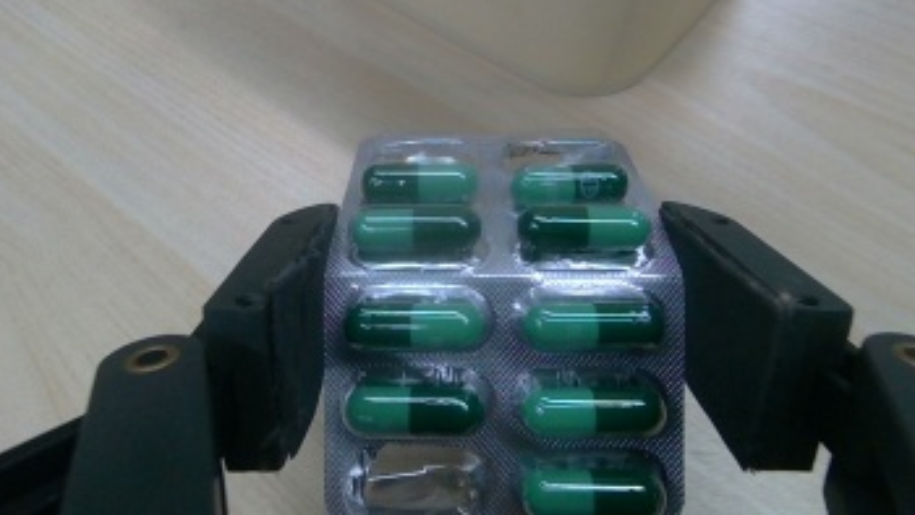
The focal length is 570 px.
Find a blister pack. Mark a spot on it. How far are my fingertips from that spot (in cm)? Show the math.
Where the fingertips would meet: pixel (488, 234), depth ≈ 11.2 cm
Blister pack: pixel (503, 283), depth ≈ 7.9 cm
Forward = object depth - fingertip depth = 7.9 - 11.2 = -3.3 cm
Right of the fingertips ≈ -0.1 cm
Down from the fingertips ≈ 0.5 cm
Straight-line distance = √(forward² + right² + down²) = √((-3.3)² + (-0.1)² + 0.5²) = 3.3 cm
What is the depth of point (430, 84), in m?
0.174
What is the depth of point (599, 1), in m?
0.141
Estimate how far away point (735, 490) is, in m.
0.115
